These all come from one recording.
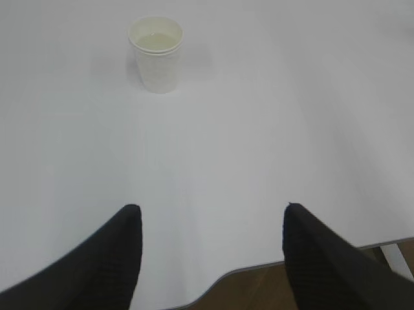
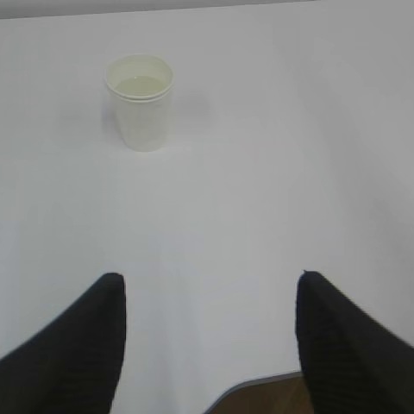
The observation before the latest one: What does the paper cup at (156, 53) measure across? around 5.7 cm
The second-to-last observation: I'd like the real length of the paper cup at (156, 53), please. around 10.0 cm
